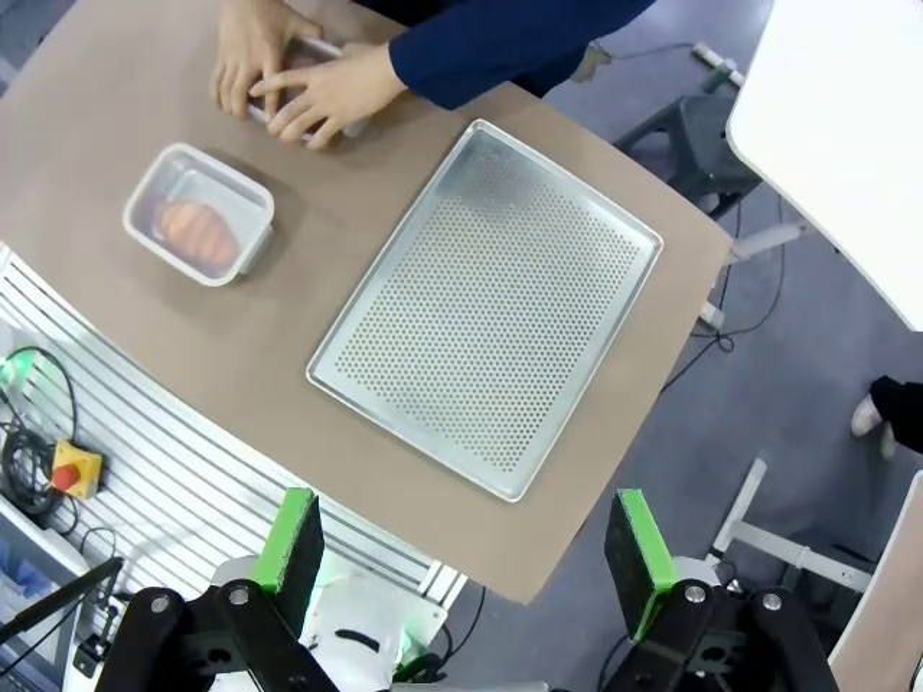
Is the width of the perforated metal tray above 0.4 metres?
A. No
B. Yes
A
